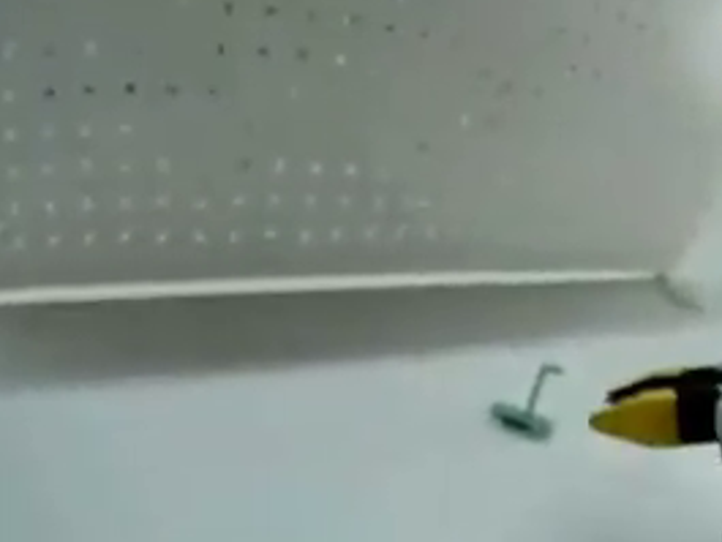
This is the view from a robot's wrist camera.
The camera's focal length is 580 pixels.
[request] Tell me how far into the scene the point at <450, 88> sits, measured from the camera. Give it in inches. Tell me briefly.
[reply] The point at <450, 88> lies at roughly 15.1 inches from the camera.
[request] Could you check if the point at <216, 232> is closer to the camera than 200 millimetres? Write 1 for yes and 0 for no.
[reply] 0
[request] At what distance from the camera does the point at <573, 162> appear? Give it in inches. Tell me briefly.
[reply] In camera coordinates, the point at <573, 162> has a depth of 18.0 inches.
